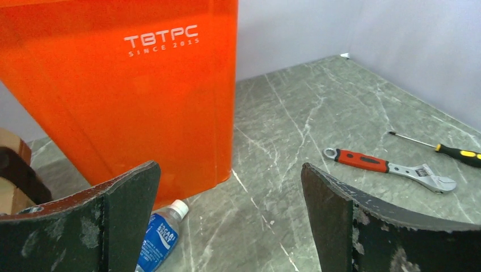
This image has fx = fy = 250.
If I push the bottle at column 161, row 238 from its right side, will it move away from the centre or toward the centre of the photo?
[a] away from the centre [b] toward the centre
a
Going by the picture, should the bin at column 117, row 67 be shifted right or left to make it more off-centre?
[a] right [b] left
b
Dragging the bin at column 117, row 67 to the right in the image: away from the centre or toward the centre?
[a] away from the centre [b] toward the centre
b
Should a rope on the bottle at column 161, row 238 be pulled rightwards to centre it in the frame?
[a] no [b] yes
b
